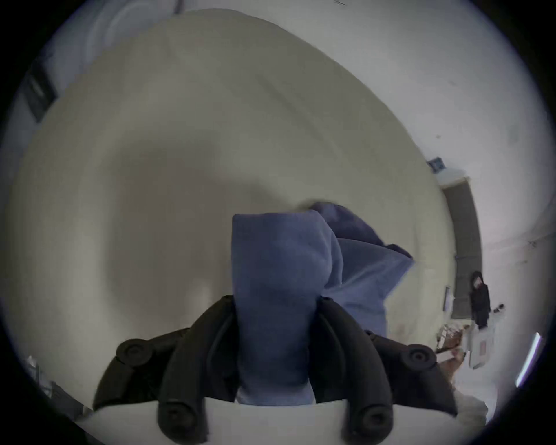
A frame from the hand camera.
Point (362, 90) lies at roughly 45.2 centimetres from the camera.
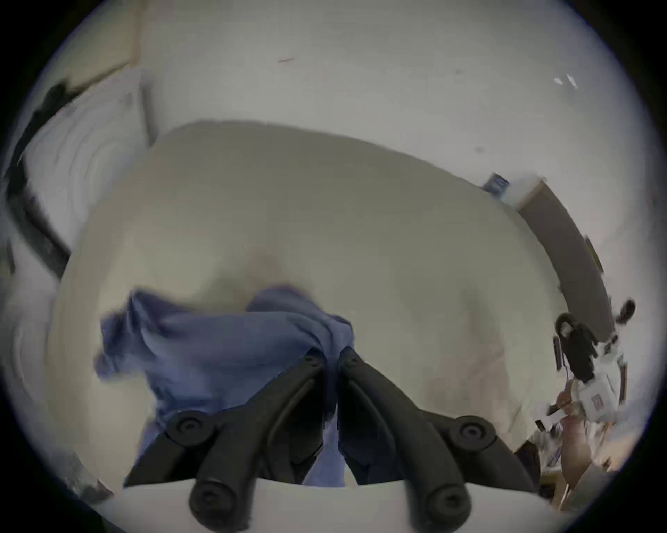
Point (411, 274) lies at roughly 37.8 centimetres from the camera.
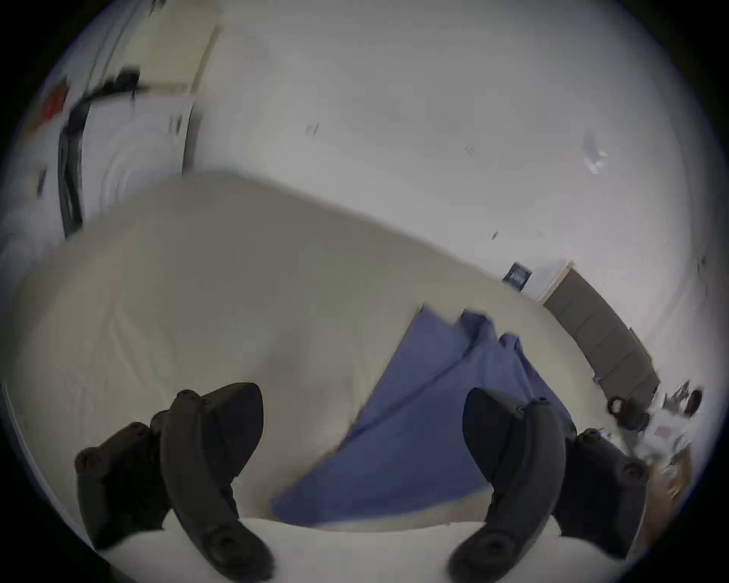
Point (397, 229) lies at roughly 95.6 centimetres from the camera.
